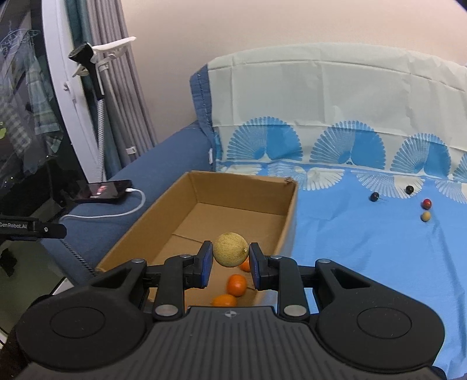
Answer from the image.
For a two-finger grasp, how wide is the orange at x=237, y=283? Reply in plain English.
A grasp on the orange at x=237, y=283 requires a jaw opening of about 3.4 cm.
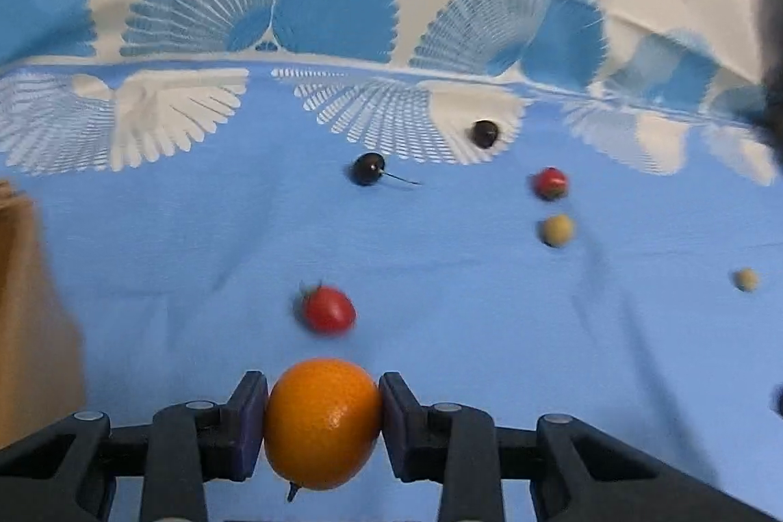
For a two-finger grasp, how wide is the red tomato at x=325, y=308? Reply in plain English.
A grasp on the red tomato at x=325, y=308 requires a jaw opening of about 3.2 cm.
